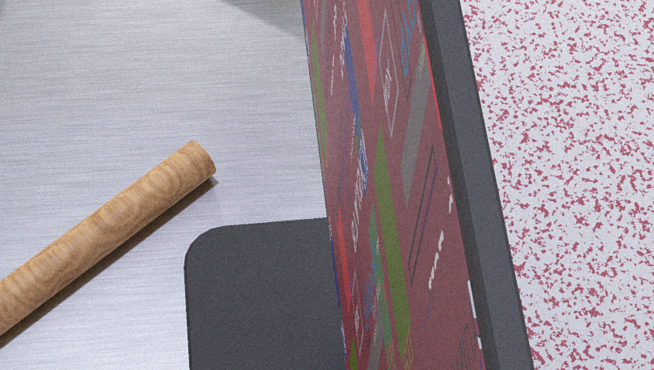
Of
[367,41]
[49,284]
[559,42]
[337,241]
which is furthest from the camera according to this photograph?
[559,42]

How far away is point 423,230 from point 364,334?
18.1cm

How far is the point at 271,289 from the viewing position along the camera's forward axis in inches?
27.60

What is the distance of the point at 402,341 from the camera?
0.368 m

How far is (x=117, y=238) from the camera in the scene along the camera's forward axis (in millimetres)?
706

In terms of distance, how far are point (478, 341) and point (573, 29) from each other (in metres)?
0.596

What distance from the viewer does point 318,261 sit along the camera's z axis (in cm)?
71.1

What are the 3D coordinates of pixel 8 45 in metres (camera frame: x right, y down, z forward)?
(-0.209, -0.092, 0.792)

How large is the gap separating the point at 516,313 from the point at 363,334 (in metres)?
0.249

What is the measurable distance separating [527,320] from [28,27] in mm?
377

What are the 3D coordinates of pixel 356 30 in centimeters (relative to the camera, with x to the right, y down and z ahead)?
(1.0, -5.5, 42.5)

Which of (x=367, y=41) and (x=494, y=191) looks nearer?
(x=494, y=191)

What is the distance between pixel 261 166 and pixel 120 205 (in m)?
0.095

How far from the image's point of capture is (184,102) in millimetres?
774

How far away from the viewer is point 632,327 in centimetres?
70.8

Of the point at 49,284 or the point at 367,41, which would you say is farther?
the point at 49,284

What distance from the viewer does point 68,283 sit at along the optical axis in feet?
2.294

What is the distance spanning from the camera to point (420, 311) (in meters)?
0.326

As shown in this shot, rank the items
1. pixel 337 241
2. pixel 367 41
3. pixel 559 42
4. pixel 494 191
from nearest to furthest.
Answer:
pixel 494 191 < pixel 367 41 < pixel 337 241 < pixel 559 42

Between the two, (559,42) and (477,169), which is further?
(559,42)

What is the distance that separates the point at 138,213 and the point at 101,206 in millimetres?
23

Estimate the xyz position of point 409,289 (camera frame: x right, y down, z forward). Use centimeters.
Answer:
(2.4, 3.0, 34.3)

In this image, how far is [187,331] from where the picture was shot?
0.688m
